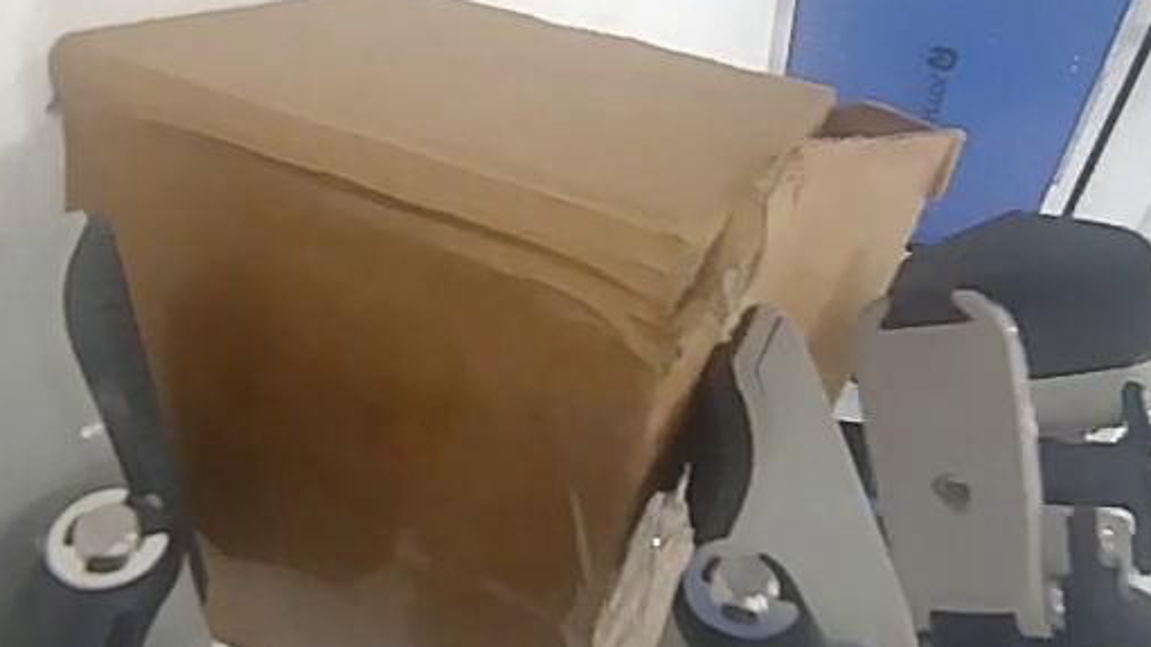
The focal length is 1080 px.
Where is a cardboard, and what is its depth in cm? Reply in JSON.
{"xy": [444, 258], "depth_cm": 11.0}
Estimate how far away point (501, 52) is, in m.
0.150
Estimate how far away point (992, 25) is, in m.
3.218
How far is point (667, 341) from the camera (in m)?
0.105
